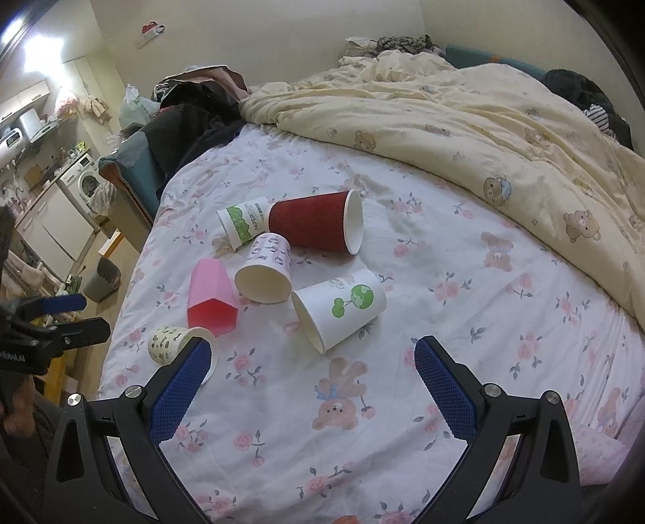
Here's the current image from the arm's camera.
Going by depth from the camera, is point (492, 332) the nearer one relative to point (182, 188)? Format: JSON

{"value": true}

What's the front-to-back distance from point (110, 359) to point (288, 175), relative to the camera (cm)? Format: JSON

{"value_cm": 23.1}

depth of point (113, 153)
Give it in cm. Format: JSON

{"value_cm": 41.7}

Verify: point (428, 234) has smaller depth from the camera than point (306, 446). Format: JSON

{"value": false}

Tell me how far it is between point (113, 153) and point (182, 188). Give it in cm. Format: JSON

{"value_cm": 22.6}

